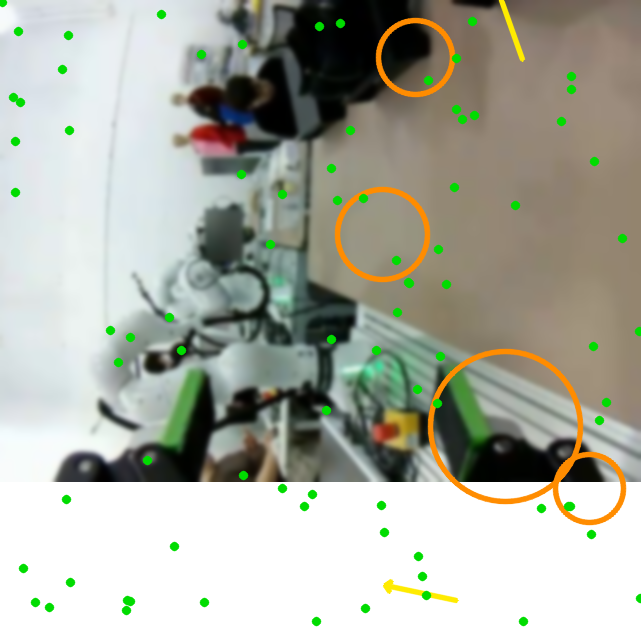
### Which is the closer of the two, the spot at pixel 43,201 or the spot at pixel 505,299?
The nearer one is the spot at pixel 505,299.

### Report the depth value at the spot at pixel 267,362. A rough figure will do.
About 3 ft from the camera.

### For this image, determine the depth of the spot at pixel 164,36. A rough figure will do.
That's 15 ft.

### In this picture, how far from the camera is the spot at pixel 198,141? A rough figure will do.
16 ft.

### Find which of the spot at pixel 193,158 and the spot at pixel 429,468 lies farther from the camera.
The spot at pixel 193,158.

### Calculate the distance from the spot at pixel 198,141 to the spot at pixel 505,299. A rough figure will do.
They're about 16 ft apart.

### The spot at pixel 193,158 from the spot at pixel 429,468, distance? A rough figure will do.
The distance is about 16 ft.

